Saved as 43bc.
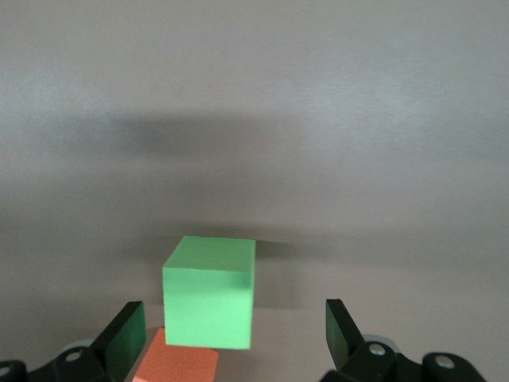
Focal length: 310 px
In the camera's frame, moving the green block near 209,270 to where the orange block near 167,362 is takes 4.5 cm to the left, 9.3 cm down and 5.7 cm forward.
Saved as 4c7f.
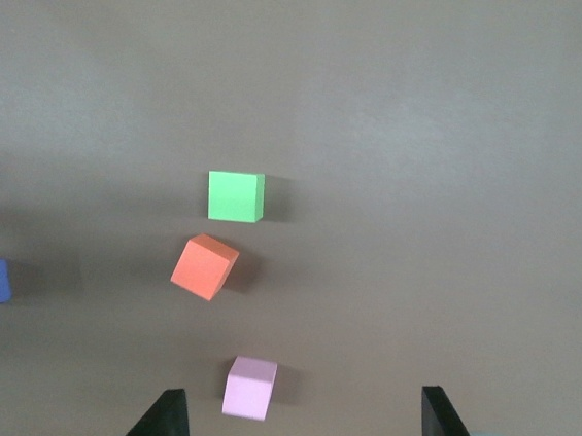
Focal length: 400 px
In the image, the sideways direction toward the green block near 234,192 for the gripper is left.
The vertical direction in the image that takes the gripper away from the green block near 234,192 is down.
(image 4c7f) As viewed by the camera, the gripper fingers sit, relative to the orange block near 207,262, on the right.
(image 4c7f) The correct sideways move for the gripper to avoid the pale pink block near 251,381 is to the right.
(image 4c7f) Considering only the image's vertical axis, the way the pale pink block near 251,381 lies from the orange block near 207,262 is down.
